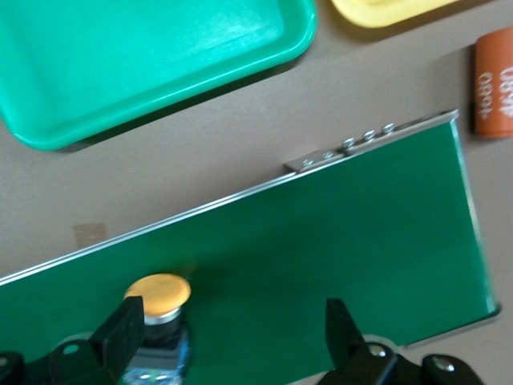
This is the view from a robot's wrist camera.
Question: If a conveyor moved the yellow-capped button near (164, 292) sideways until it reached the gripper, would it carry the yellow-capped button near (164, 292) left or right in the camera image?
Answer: right

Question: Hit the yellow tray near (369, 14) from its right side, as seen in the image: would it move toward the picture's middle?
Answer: yes

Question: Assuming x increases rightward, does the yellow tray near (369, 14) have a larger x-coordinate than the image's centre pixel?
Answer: yes

